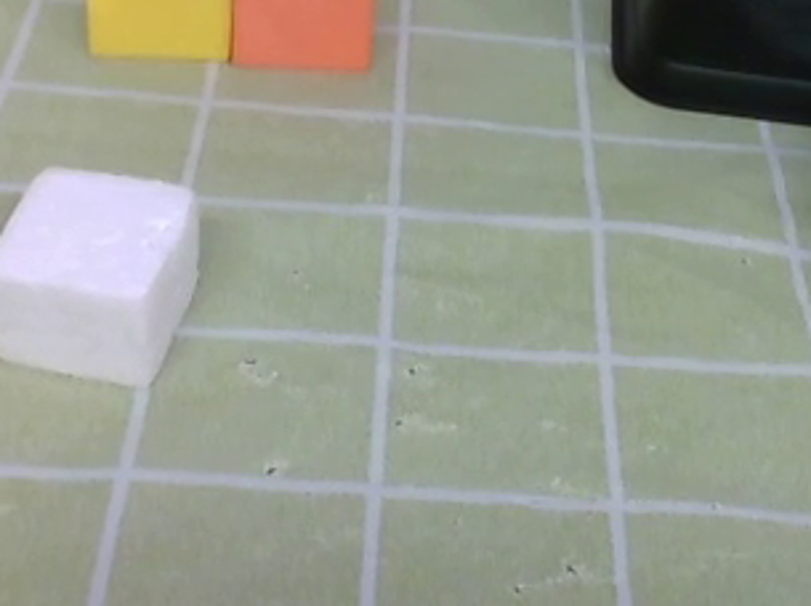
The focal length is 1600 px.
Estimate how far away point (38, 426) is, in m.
0.318
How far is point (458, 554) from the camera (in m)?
0.306
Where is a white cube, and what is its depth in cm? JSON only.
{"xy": [91, 269], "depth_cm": 31.8}
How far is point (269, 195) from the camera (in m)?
0.380
